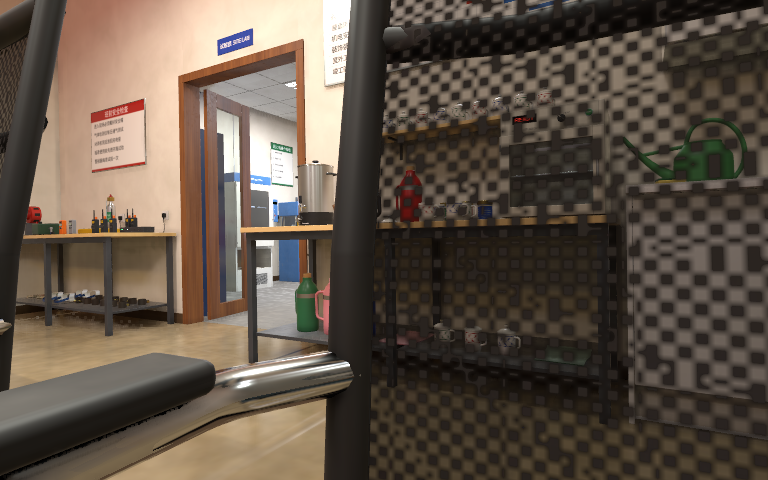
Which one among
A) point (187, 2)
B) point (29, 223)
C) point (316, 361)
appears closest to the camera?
point (316, 361)

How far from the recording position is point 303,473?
1400 millimetres

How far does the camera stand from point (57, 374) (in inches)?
98.22

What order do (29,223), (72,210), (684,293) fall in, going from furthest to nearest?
1. (72,210)
2. (29,223)
3. (684,293)

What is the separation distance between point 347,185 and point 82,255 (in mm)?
5522

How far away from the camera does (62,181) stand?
495.4cm

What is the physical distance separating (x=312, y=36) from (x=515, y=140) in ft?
10.955

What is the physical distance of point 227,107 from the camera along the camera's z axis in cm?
432.7

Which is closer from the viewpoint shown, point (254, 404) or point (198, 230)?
point (254, 404)

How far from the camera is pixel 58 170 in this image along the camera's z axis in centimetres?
496.3

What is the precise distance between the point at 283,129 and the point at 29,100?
8.029m

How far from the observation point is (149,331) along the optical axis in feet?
11.951

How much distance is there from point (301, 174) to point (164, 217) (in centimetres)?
188.7

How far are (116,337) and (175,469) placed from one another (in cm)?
242.4

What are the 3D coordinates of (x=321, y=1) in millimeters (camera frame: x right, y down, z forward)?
(-440, -1677, 3167)

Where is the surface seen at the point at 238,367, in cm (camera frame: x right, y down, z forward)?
(-7.2, 6.3, 22.2)

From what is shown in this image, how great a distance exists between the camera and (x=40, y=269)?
4804 millimetres

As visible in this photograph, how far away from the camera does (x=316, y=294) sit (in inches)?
103.33

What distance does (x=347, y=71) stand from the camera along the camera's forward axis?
0.887ft

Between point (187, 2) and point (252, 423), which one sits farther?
point (187, 2)

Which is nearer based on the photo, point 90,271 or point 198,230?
point 198,230

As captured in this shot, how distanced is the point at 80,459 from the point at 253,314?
2617 millimetres

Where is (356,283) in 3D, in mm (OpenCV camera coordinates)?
(-15, 24, 247)
